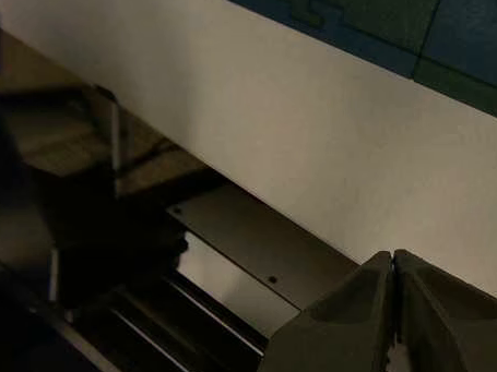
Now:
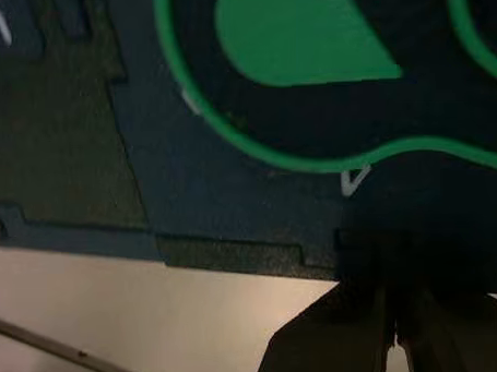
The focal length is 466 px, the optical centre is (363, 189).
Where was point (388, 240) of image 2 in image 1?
moved
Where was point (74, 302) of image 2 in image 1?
[326, 178]
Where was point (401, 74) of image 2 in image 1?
moved
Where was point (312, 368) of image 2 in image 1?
on the gripper
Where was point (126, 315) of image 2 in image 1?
[368, 193]
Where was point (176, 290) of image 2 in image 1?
[424, 167]
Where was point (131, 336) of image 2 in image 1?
[365, 217]
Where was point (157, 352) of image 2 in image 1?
[384, 236]
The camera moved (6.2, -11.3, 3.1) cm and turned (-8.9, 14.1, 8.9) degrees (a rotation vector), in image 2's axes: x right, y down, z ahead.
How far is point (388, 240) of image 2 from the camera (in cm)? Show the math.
Same point in image 1: it moved, so can't triangulate
Depth ≈ 10.3 cm
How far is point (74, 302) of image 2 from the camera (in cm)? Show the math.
Same point in image 1: (326, 178)
Lens distortion: small
Corrected for the turn = (326, 178) rotated by (8.9, -14.1, -8.9) degrees = (197, 118)
Disparity in y = 118 - 302 = -184 px
Pixels from centre = 118 - 189 = -71 px
Depth = (focal length · move down - pixels from centre · move ahead) / disparity = (466 · (-11.3) - (-71) · 3.1) / (-184) = (-5265.8 - (-220.1)) / (-184) = -5045.7 / (-184) = 27.4 cm
